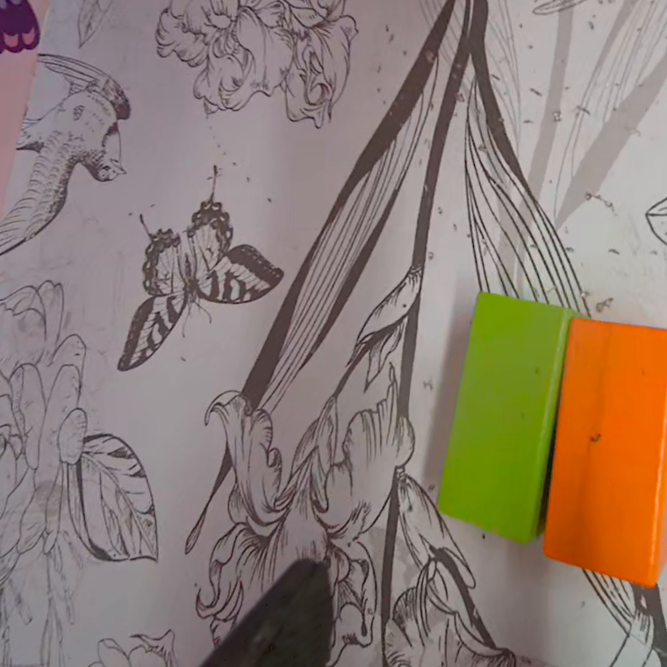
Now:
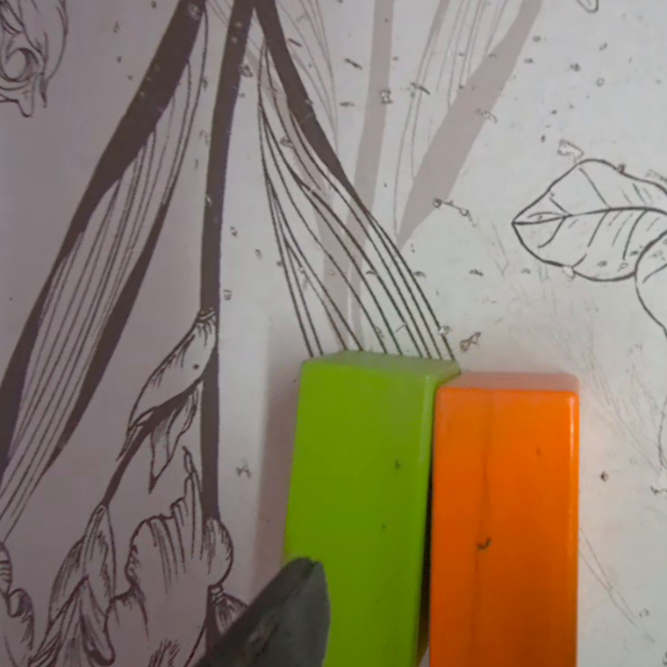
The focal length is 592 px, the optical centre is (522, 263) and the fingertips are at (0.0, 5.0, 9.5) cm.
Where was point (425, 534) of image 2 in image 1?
[552, 427]
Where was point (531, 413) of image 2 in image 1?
[640, 343]
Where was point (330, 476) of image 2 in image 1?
[488, 376]
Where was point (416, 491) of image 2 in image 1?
[548, 396]
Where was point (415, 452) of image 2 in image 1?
[550, 367]
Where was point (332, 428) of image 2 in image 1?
[490, 345]
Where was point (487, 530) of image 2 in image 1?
[598, 428]
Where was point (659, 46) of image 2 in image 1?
out of view
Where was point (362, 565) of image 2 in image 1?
[504, 443]
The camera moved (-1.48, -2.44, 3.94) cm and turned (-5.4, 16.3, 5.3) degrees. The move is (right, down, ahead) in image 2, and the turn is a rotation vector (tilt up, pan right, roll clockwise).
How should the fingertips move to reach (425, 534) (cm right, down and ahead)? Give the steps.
Match in image 1: (552, 427)
Lens distortion: small
With the camera's turn undone = (552, 427) rotated by (5.4, -16.3, -5.3) degrees = (395, 375)
Parallax in y = 375 - 534 = -159 px
Pixels from centre = 375 - 263 = 112 px
Depth = (focal length · move down - pixels from centre · move ahead) / parallax = (592 · (-2.44) - 112 · 3.94) / (-159) = (-1444.48 - 441.28) / (-159) = -1885.76 / (-159) = 11.9 cm
Right of the camera ≈ -1.9 cm
Down from the camera ≈ 5.1 cm
Offset = (right, down, depth) - fingertips = (-1.9, 5.1, 11.9) - (0.0, 5.0, 9.5) = (-1.9, 0.1, 2.4) cm
Would the fingertips close on that exact spot? no
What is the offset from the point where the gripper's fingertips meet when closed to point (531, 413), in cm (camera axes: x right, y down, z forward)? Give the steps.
Match in image 1: (640, 343)
Lens distortion: small
With the camera's turn undone = (640, 343) rotated by (5.4, -16.3, -5.3) degrees = (474, 282)
Parallax in y = 282 - 413 = -131 px
Pixels from centre = 282 - 263 = 19 px
Depth = (focal length · move down - pixels from centre · move ahead) / parallax = (592 · (-2.44) - 19 · 3.94) / (-131) = (-1444.48 - 74.86) / (-131) = -1519.34 / (-131) = 11.6 cm
Right of the camera ≈ 0.2 cm
Down from the camera ≈ 2.7 cm
Offset = (right, down, depth) - fingertips = (0.2, 2.7, 11.6) - (0.0, 5.0, 9.5) = (0.2, -2.3, 2.1) cm
Would the fingertips close on that exact spot? no
